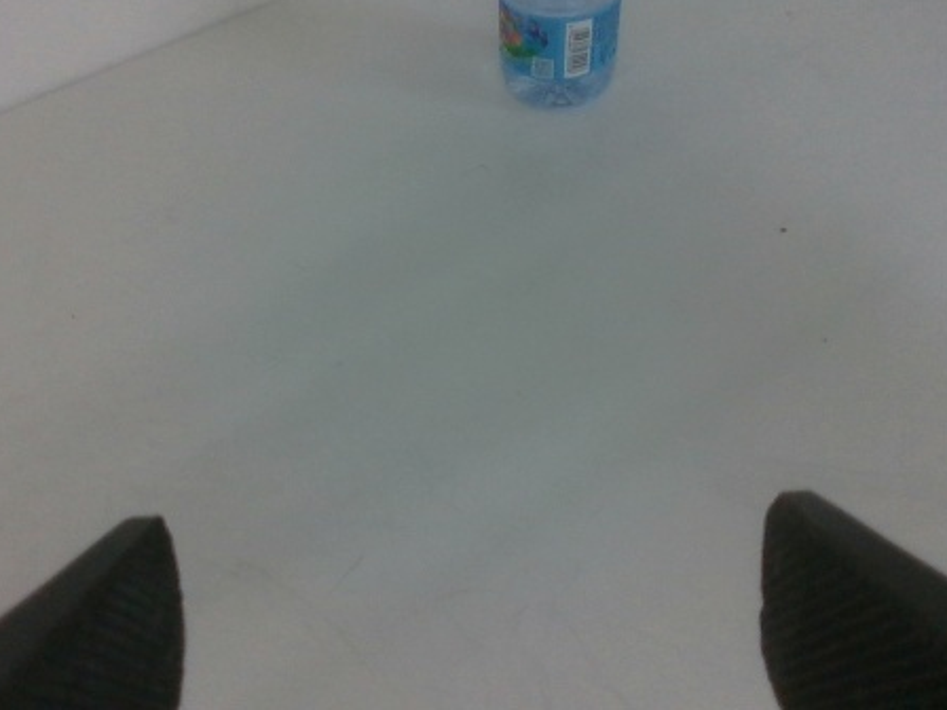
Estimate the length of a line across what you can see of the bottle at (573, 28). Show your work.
Real span ≈ 6.3 cm
Edge pixels: (499, 28), (618, 28)
Span in pixels = 618 - 499 = 119 px
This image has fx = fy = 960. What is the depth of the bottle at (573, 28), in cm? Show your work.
Depth = focal length · real span / span in pixels = 960 · 6.3 / 119 = 50.8 cm
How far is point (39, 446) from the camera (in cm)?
42.8
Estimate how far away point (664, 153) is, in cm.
51.6
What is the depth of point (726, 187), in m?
0.494
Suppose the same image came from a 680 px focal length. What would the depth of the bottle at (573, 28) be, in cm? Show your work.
Depth = focal length · real span / span in pixels = 680 · 6.3 / 119 = 36.0 cm
